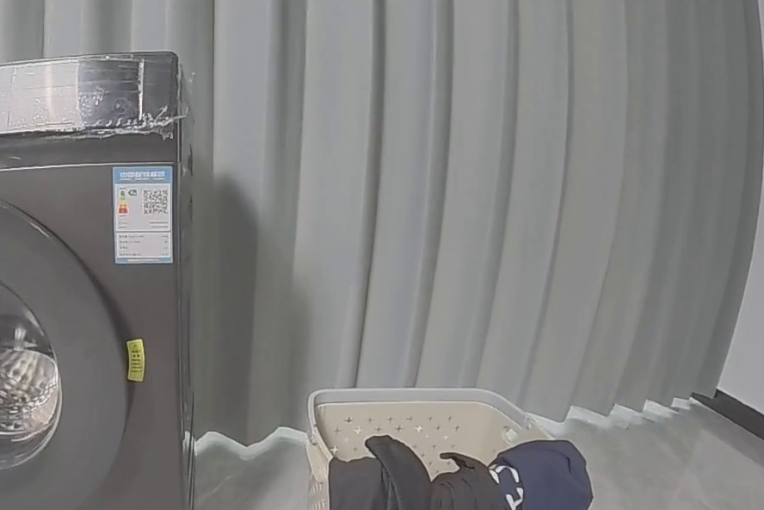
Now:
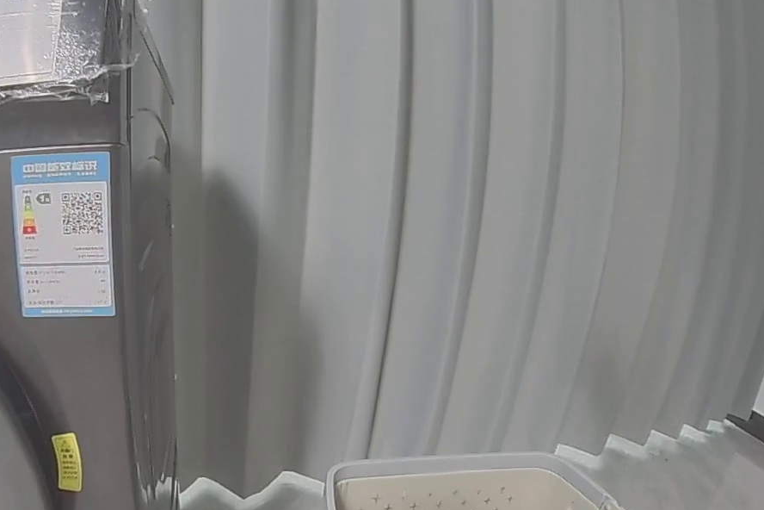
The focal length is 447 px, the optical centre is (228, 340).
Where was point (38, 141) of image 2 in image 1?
[128, 158]
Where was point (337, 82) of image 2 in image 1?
[322, 101]
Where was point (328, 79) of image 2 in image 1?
[314, 99]
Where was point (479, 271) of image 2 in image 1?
[443, 255]
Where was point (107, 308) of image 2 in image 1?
[168, 259]
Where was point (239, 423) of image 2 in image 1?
[243, 379]
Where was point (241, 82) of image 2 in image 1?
[244, 102]
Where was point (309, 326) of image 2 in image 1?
[300, 300]
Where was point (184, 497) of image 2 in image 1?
[197, 446]
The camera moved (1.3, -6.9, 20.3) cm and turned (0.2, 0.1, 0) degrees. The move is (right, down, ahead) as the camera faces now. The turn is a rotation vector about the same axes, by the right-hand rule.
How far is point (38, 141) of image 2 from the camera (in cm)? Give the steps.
Match in image 1: (128, 158)
Lens distortion: too large to triangulate
Depth ≈ 25.6 cm
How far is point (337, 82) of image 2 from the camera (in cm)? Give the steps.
Match in image 1: (322, 101)
Lens distortion: too large to triangulate
Depth ≈ 76.6 cm
